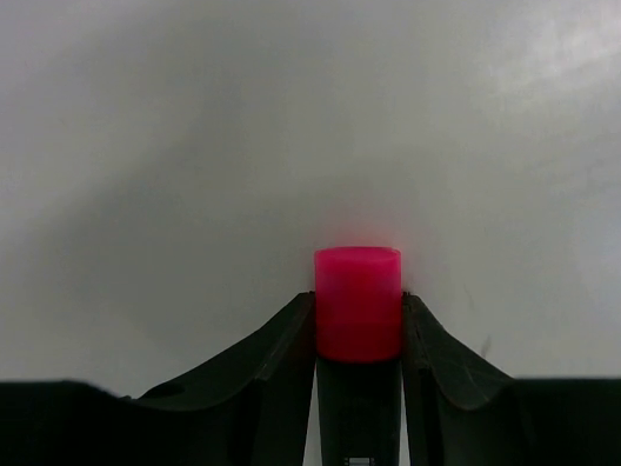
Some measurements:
Operator: will need to grip the pink cap, how wide is it
Robot: 24 mm
Operator: What's the camera's distance to the pink cap?
Robot: 124 mm
